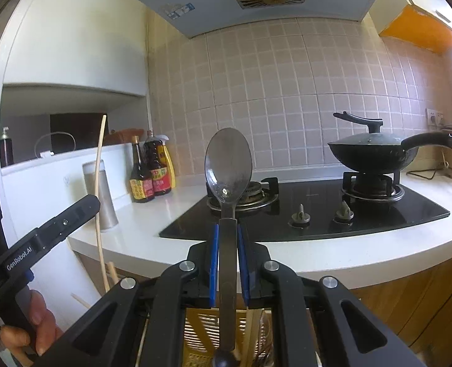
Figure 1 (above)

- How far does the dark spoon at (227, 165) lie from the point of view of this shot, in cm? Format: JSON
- {"value_cm": 14.6}
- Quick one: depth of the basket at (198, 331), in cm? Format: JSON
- {"value_cm": 17.0}
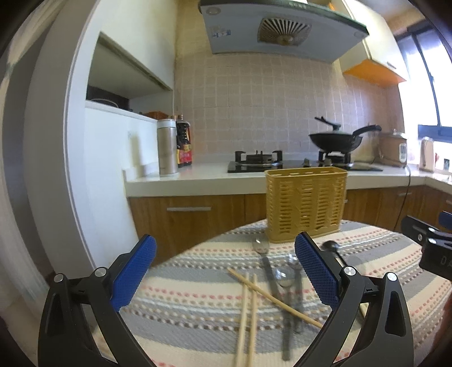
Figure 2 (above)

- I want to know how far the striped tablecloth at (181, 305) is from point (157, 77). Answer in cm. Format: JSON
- {"value_cm": 96.9}
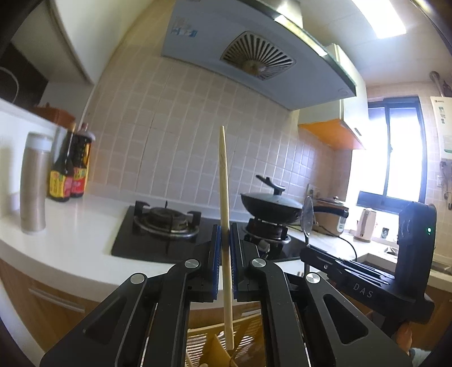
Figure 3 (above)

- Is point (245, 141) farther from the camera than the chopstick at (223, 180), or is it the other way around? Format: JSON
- {"value": "point (245, 141)"}
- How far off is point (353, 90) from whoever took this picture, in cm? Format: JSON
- {"value_cm": 59.9}
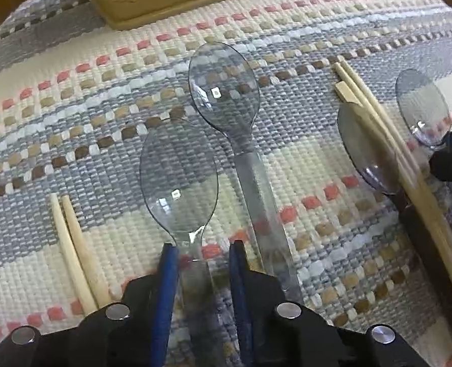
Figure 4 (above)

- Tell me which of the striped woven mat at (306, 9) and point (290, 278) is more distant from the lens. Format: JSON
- {"value": "striped woven mat at (306, 9)"}
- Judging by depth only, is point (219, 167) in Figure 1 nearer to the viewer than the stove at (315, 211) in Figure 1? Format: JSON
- {"value": true}
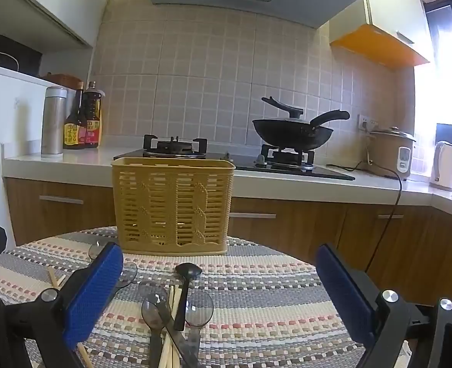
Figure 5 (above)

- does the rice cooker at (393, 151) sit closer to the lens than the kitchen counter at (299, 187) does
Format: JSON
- {"value": false}
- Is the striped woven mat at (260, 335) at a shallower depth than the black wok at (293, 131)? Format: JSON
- {"value": true}
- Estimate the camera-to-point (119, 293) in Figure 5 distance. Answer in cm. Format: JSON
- {"value_cm": 25.3}
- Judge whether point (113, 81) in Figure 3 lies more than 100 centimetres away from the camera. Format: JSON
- {"value": false}
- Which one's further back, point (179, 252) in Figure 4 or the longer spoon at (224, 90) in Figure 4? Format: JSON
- {"value": "longer spoon at (224, 90) in Figure 4"}
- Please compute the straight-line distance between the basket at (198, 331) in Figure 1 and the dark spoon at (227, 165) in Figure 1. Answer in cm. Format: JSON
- {"value_cm": 19.1}
